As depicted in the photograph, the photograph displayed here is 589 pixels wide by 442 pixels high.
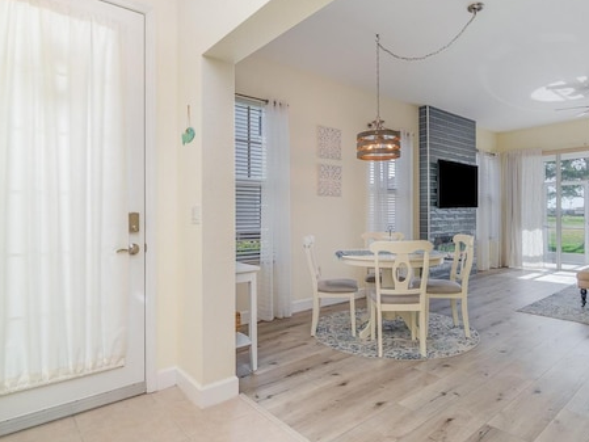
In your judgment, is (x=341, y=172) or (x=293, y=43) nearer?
(x=293, y=43)

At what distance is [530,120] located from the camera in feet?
21.6

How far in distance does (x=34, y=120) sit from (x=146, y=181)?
2.08 ft

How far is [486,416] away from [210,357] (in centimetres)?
166

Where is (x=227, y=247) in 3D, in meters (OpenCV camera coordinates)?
(-0.42, 0.16, 2.35)

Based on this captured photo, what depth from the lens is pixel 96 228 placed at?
223 centimetres

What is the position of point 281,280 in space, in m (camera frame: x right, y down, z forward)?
(-0.13, 0.66, 4.08)

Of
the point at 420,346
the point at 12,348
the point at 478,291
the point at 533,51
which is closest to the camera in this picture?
the point at 12,348

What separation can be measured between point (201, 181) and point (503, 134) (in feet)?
25.4

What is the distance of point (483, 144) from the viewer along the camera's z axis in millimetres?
7387

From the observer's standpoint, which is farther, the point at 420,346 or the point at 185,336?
the point at 420,346

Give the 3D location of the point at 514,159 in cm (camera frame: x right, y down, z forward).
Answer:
(468, -131, 735)

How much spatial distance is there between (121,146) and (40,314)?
104 cm

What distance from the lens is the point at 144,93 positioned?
7.84 ft

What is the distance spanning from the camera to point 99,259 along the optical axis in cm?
224

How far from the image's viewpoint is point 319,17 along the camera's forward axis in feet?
10.7

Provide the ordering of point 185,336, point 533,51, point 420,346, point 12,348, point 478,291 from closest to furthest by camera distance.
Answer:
1. point 12,348
2. point 185,336
3. point 420,346
4. point 533,51
5. point 478,291

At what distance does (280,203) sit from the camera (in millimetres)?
4053

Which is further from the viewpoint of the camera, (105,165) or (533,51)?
(533,51)

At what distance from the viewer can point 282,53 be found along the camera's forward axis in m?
4.03

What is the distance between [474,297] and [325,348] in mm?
2827

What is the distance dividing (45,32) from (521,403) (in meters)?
3.48

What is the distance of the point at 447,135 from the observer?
20.0 feet
